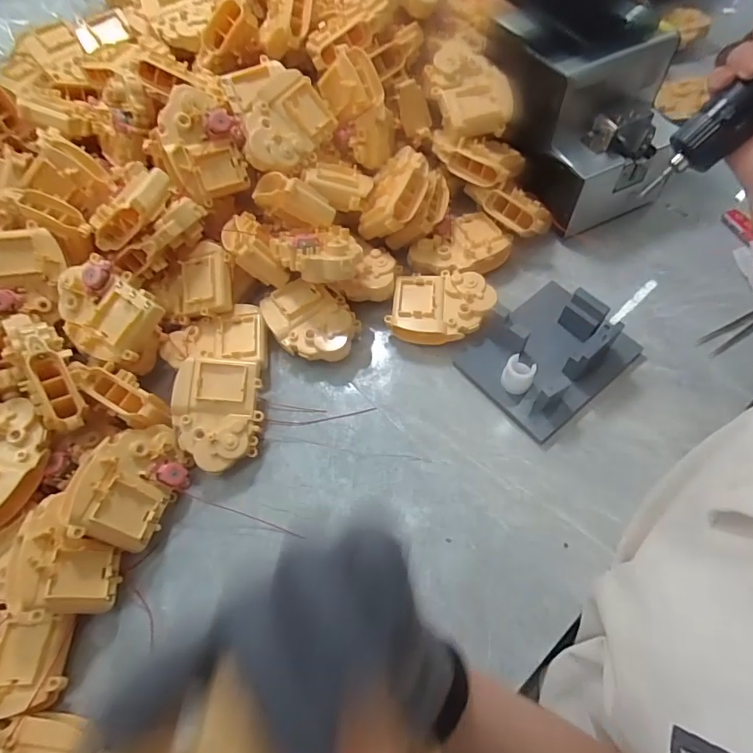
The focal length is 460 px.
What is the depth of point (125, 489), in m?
0.359
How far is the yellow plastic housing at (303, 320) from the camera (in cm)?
45.6
